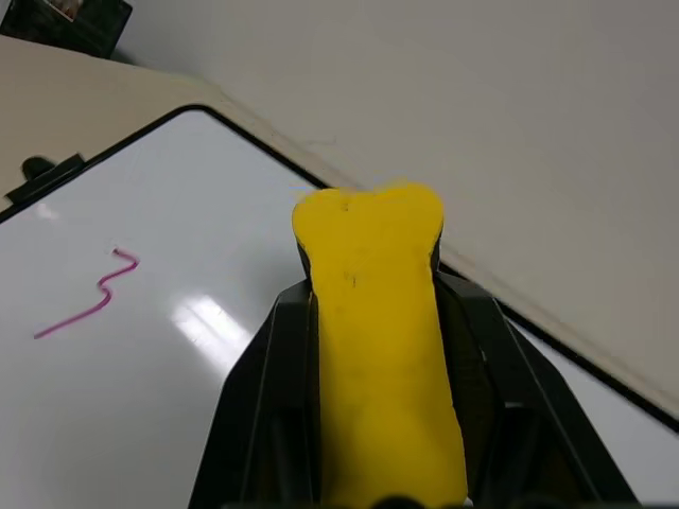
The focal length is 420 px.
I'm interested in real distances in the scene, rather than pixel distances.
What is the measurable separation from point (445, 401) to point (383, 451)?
0.01m

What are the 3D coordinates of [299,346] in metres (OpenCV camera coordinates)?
(-0.006, 0.015, 0.070)

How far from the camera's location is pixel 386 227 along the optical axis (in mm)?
101

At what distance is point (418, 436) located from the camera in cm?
7.5

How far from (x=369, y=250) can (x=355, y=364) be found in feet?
0.09

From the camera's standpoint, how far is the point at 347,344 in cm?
8.3

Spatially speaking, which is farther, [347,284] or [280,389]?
[347,284]

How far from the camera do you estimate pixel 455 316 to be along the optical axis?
0.267 feet

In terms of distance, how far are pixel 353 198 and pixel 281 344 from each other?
0.159ft

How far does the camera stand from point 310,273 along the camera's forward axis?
0.10m

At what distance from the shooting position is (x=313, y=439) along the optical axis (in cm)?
6.5

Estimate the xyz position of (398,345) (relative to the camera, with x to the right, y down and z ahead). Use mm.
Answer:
(13, 18, 83)

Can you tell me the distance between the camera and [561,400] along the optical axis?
2.52 inches

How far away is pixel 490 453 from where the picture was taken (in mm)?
65

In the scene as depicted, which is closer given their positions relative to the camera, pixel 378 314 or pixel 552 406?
pixel 552 406

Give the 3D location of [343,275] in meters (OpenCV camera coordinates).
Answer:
(0.002, 0.005, 0.093)

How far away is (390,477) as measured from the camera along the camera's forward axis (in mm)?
72

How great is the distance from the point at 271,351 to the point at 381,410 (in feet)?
0.08

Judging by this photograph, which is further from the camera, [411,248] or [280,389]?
[411,248]

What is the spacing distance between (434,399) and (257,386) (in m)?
0.03

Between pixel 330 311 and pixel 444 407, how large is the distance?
29 mm
